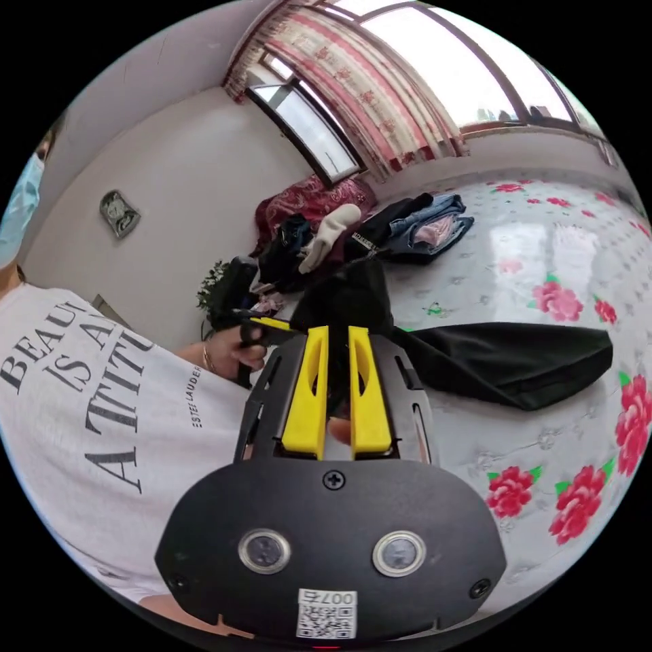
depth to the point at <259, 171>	158 centimetres
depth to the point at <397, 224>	53 centimetres
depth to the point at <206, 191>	138 centimetres
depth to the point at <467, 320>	38 centimetres
